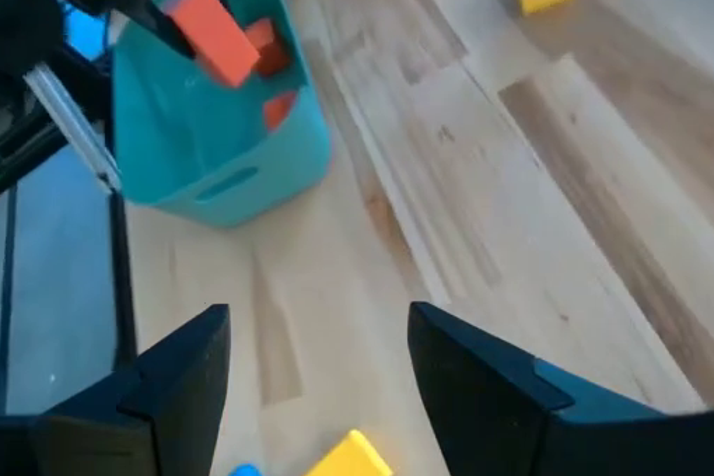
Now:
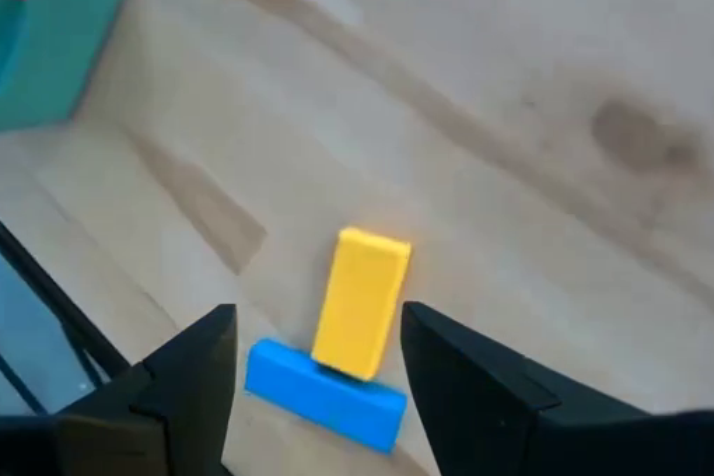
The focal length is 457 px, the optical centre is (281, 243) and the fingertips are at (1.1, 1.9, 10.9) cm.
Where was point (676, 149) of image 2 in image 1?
out of view
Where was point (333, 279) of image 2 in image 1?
[329, 457]
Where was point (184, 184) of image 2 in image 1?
[268, 320]
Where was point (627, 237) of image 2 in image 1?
out of view
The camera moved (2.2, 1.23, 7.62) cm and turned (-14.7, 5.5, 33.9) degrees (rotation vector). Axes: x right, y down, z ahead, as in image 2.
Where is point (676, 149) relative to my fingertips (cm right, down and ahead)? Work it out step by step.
In image 1: out of view, so can't triangulate
Depth ≈ 14.7 cm
Right of the camera ≈ 12.9 cm
Down from the camera ≈ -3.1 cm
From the fingertips = (right, down, depth) - fingertips = (12.9, -3.1, 14.7) - (1.1, 1.9, 10.9) = (11.8, -5.0, 3.8) cm
Would closing now pinch that exact spot? no
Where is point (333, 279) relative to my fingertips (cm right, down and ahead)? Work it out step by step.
In image 1: (329, 457)
Lens distortion: small
Corrected for the turn = (329, 457) rotated by (14.7, -5.5, -33.9) degrees = (355, 287)
Shift in x = 355 - 333 = 22 px
Pixels from centre = 355 - 281 = 74 px
Depth = (focal length · move right - pixels from centre · move ahead) / shift = (457 · 2.2 - 74 · 7.62) / 22 = (1005.4 - 563.88) / 22 = 441.52 / 22 = 20.1 cm
Right of the camera = (x - centre x) · depth / focal length = (333 - 281) · 20.1 / 457 = 2.3 cm
Down from the camera = (y - centre y) · depth / focal length = (279 - 243) · 20.1 / 457 = 1.6 cm
From the fingertips = (right, down, depth) - fingertips = (2.3, 1.6, 20.1) - (1.1, 1.9, 10.9) = (1.2, -0.3, 9.2) cm
Would closing now pinch that exact spot? no
